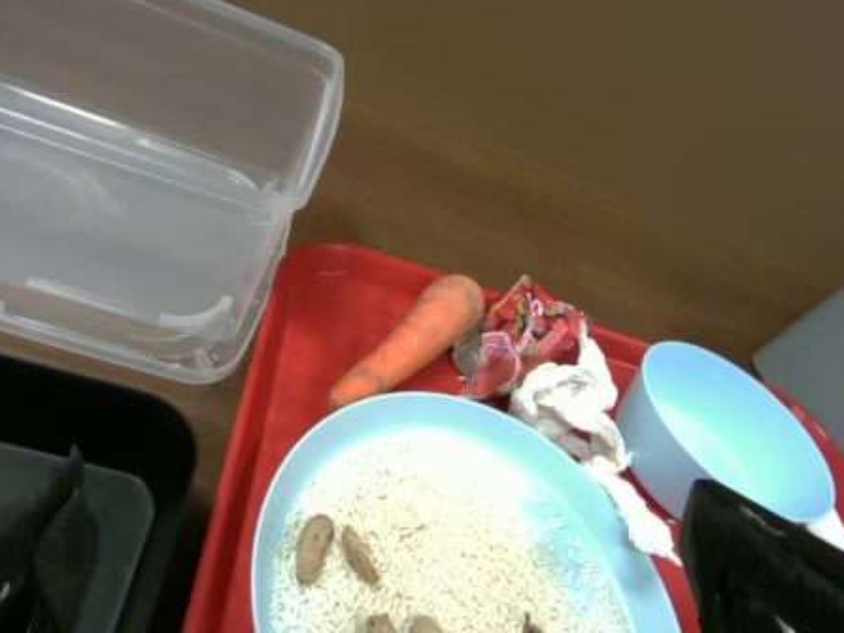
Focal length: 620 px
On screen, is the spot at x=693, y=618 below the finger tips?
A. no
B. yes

B.

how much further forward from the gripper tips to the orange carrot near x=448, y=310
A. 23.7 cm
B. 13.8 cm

A.

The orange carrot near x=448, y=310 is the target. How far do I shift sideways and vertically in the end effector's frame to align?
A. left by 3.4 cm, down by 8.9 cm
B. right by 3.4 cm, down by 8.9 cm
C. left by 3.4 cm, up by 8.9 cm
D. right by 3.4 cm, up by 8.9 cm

B.

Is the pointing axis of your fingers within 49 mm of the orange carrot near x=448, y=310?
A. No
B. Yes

A.

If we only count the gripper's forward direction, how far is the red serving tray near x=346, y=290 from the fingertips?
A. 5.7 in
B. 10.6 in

B.

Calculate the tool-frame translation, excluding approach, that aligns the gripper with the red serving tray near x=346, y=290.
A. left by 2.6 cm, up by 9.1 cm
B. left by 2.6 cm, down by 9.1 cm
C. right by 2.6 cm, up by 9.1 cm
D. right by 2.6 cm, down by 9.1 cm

B.

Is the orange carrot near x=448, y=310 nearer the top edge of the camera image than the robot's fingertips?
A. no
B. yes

B.

